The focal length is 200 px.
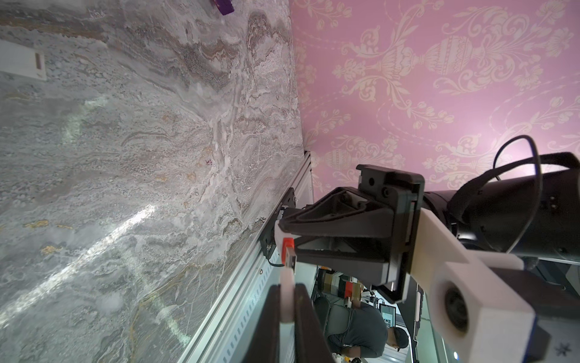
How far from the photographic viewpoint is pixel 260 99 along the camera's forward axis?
423 mm

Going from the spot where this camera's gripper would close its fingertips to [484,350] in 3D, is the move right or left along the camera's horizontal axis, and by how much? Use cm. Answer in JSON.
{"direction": "right", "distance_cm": 8.5}

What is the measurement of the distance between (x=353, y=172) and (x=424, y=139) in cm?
23.6

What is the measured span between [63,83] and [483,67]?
763 millimetres

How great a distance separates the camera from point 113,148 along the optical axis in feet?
0.608

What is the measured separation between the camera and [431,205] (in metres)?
0.191

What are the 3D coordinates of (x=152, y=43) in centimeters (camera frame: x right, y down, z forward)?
(-14.1, -13.2, 21.2)

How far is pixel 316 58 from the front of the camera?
0.620 meters

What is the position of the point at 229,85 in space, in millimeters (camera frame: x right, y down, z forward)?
(-94, -140, 328)

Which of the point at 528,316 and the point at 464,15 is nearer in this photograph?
the point at 528,316

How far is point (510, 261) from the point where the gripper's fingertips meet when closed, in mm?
115

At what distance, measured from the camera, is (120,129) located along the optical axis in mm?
190

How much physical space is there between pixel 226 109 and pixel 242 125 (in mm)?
48

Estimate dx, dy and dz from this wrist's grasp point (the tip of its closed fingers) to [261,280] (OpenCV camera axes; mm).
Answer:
(-60, 166, 364)

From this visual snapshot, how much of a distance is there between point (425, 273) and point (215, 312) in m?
0.314

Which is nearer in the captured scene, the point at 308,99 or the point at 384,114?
the point at 384,114

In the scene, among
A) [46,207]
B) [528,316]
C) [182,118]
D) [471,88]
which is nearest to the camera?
[528,316]

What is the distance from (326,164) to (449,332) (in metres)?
0.689

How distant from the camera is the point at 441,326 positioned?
10.8 centimetres

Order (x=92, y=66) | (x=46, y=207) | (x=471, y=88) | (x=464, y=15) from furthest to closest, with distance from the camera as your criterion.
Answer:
1. (x=471, y=88)
2. (x=464, y=15)
3. (x=92, y=66)
4. (x=46, y=207)

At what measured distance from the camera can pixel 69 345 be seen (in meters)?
0.165

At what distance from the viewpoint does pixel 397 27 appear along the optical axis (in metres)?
0.523

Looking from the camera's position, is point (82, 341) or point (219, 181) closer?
point (82, 341)

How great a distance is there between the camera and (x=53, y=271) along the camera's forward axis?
0.154 meters

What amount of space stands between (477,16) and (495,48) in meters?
0.084

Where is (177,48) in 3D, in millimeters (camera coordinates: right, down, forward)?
(-130, -143, 239)

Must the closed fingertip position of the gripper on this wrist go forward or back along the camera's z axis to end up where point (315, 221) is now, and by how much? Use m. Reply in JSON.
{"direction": "forward", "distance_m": 0.059}
